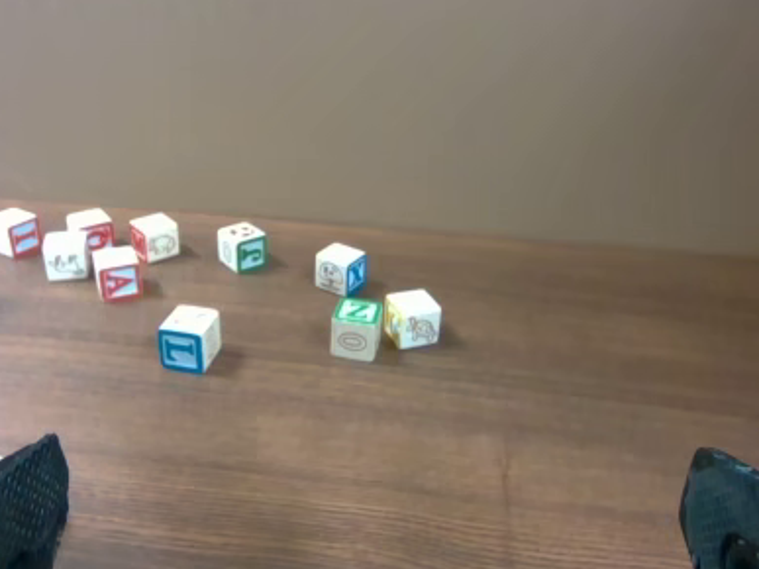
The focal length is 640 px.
Estimate how far the blue-lettered cube @ (340, 265) sits to the left or right of the gripper tips.
(A) 0.03 meters left
(B) 0.03 meters right
-> (A) 0.03 meters left
Need the left-right offset of the bird cube @ (189, 336) wrt the fingertips.
(A) 0.12 meters left
(B) 0.12 meters right
-> (A) 0.12 meters left
What's the range from the camera to the blue-lettered cube @ (340, 265)?
(A) 0.30 meters
(B) 1.43 meters
(C) 0.51 meters
(D) 0.85 meters
-> (C) 0.51 meters
Gripper needs to go left or right to reach the green-lettered cube @ (357, 312)?
(A) left
(B) right
-> (A) left
Which way to the baseball cube @ (414, 314) from the tool tip, left or right?
(A) right
(B) left
-> (A) right
